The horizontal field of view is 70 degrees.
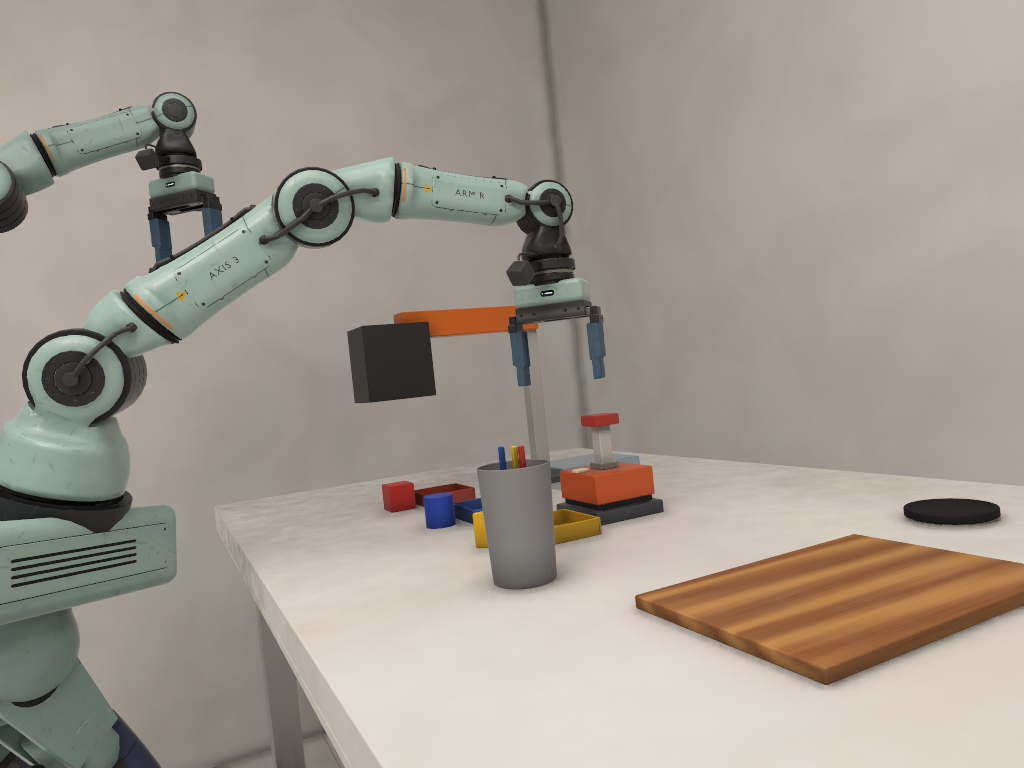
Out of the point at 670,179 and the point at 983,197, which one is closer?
the point at 983,197

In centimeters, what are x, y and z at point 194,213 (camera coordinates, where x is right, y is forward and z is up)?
(-87.7, 201.1, 47.1)

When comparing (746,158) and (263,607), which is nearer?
(263,607)

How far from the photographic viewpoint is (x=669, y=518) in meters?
0.970

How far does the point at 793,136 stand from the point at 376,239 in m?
1.215

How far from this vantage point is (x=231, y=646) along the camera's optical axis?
201.6 cm

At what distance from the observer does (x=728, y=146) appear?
71.49 inches

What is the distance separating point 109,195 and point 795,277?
175.0cm

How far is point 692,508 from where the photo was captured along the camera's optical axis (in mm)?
1018

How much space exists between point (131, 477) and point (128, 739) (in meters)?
1.167

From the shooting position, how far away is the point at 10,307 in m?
1.816

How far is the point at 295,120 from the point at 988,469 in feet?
6.394

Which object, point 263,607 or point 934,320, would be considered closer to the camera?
point 263,607

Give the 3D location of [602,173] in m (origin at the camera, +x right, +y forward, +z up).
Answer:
(0.287, 2.307, 0.667)

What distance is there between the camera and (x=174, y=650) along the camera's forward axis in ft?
6.408

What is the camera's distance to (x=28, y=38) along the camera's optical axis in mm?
1852

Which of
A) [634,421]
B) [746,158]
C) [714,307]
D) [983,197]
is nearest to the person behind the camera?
[983,197]

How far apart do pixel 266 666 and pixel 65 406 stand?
843 millimetres

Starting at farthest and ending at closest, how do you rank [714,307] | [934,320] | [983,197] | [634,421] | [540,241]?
[634,421] > [714,307] > [934,320] > [983,197] > [540,241]

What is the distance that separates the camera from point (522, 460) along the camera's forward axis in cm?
73.9

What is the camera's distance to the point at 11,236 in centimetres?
182.2

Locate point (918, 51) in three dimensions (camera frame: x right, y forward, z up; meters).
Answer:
(0.762, 1.364, 0.623)

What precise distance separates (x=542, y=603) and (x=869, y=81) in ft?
4.337
